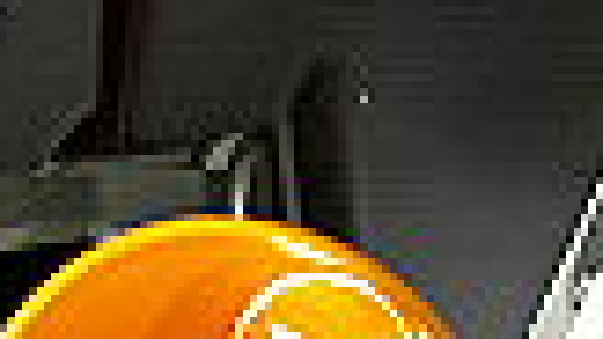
Operator: What is the depth separation between point <474, 47> and point <143, 18>, the farther of the two? Give it in metres.
Robot: 0.182 m
Operator: What's the camera depth reading for point <496, 136>? Give it in metres.
Robot: 0.413 m
Operator: Estimate how far from the lens point <430, 291> is. Give it in metres.
Robot: 0.418 m
Operator: distance from camera to point <386, 202>? Give it in metres.
Robot: 0.435 m
Operator: Quick one: point <128, 239> nearer the lens than point <533, 239>? True or false?
Robot: True
Operator: How much distance lies between point <496, 136> and point <430, 291>, point to point? Give it in metres.
Robot: 0.105 m
Operator: If you measured straight from point <533, 239> to point <386, 202> with a ruler, what would you get? Give it in metres.
Robot: 0.094 m
Operator: Please compute the straight-line distance between point <143, 18> and point <474, 47>. Give it in metres.
Robot: 0.321 m
